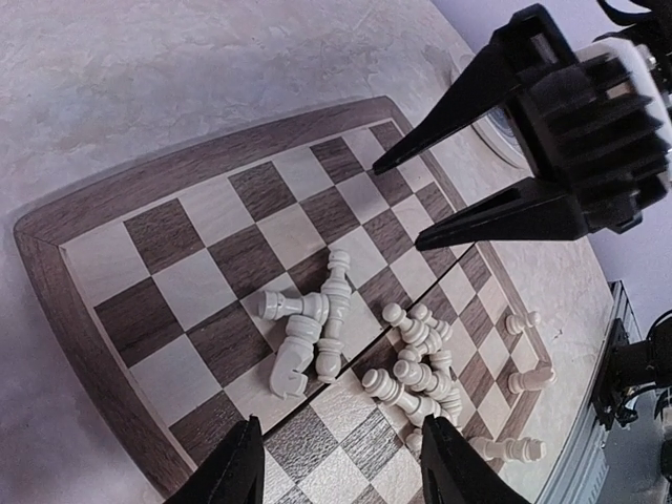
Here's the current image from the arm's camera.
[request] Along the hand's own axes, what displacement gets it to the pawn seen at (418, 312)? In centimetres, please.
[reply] In the gripper's frame, the offset from the fingertips to the pawn seen at (418, 312) is 4.7 cm right, 3.8 cm down and 11.4 cm forward.
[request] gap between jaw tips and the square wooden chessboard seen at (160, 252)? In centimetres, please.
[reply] Around 11.7 cm to the square wooden chessboard seen at (160, 252).
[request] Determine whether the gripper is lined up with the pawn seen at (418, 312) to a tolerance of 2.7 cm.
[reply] no
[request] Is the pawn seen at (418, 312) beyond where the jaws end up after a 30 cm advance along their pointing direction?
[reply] no
